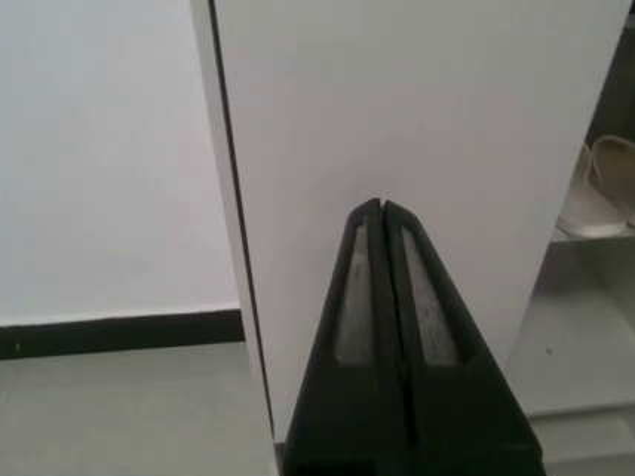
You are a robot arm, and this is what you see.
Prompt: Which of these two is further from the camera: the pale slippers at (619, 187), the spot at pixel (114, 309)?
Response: the spot at pixel (114, 309)

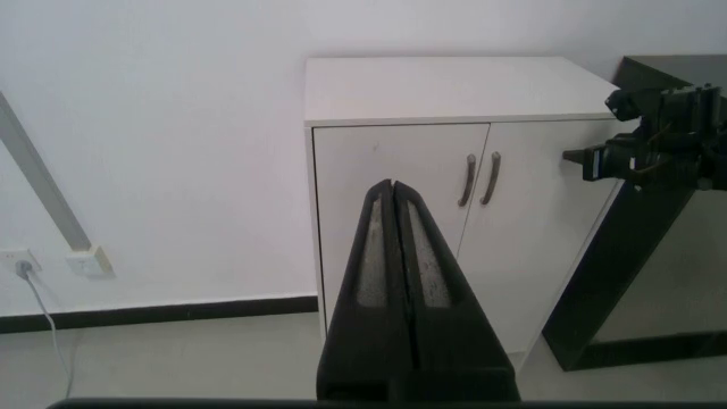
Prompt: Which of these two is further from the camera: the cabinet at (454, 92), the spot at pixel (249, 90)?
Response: the spot at pixel (249, 90)

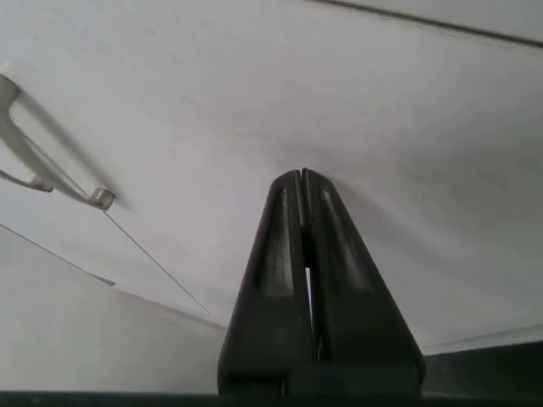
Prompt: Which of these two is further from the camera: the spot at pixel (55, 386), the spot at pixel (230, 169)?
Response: the spot at pixel (55, 386)

